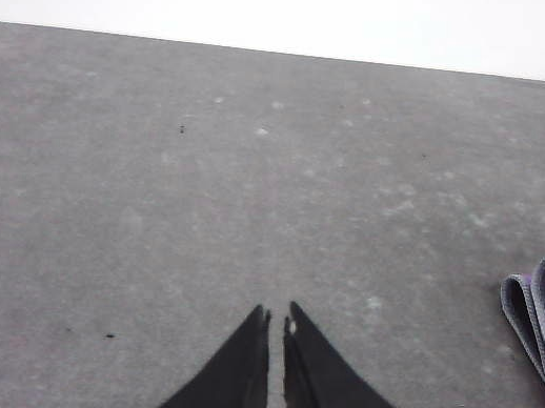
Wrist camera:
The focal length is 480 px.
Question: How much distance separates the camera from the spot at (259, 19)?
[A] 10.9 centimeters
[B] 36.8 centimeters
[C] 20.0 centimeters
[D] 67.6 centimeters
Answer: D

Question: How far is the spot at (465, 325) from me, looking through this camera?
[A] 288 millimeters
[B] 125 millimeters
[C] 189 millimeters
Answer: A

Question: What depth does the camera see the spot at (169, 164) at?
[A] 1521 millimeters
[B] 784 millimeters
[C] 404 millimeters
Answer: C

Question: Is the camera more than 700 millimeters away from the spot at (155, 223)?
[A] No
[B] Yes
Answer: A

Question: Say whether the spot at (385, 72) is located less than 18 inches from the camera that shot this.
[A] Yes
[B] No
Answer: B

